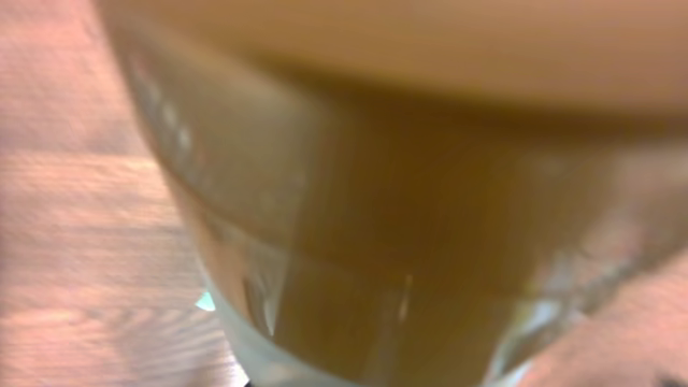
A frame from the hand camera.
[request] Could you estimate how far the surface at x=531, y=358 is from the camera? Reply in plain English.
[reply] It's 436mm away.
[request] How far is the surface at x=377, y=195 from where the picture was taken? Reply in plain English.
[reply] Its depth is about 382mm.
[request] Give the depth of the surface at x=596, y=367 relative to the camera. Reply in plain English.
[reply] 433mm from the camera.
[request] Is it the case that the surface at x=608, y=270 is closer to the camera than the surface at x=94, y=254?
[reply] no
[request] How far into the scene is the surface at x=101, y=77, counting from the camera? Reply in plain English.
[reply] Around 346mm.
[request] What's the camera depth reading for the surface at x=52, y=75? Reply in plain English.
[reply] Maybe 340mm.
